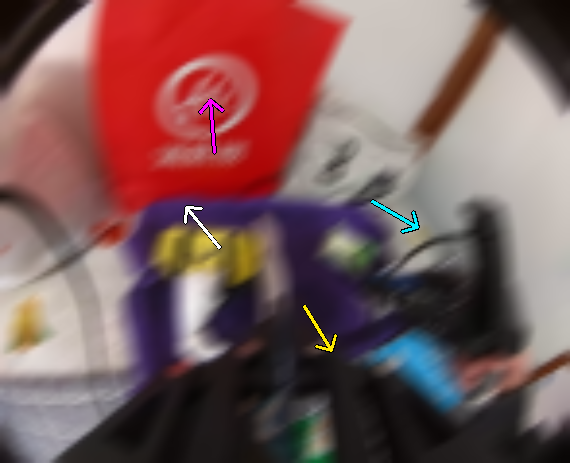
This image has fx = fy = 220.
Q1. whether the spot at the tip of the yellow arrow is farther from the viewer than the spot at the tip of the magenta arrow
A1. no

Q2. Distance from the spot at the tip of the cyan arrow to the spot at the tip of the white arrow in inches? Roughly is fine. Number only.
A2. 20

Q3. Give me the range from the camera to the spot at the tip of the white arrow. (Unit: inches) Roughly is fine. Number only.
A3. 9

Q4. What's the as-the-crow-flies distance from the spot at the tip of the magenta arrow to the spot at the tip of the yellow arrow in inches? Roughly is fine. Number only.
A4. 8

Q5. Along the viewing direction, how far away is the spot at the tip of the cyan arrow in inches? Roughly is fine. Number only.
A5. 19

